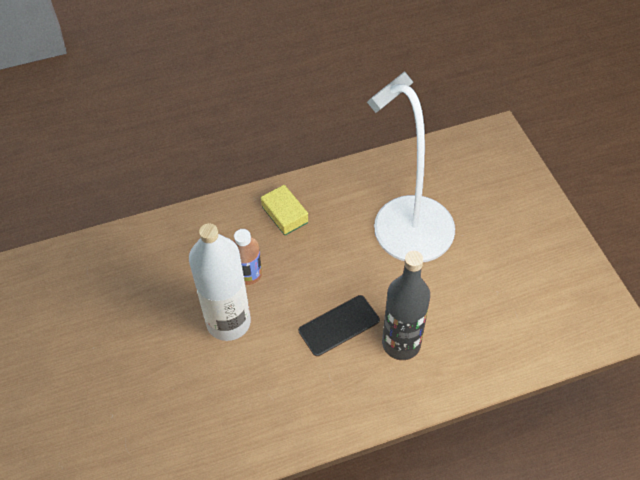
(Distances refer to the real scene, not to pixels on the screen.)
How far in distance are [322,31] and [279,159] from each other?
2.106 feet

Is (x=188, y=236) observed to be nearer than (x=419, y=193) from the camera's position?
No

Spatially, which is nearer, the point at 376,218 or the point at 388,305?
the point at 388,305

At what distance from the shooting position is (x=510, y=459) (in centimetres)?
214.5

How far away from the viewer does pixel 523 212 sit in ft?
5.763

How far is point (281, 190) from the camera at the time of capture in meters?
1.754

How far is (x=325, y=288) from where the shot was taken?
65.22 inches

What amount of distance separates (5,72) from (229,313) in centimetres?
192.4

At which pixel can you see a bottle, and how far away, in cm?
(248, 256), 158.5 cm

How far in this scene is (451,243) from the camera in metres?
1.707

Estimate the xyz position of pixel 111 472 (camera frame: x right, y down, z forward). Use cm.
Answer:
(-37.0, 41.2, 144.9)

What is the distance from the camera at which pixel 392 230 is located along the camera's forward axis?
1.713 metres

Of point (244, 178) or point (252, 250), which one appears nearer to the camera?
point (252, 250)

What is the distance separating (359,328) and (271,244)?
0.894 feet

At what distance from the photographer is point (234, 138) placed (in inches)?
109.81

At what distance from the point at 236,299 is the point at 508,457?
1035mm

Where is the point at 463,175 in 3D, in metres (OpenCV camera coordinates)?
(0.319, -0.143, 1.816)

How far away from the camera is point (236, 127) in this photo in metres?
2.817
